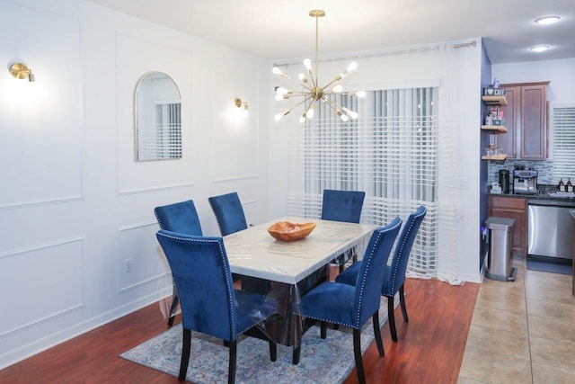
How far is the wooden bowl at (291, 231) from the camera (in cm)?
335.9
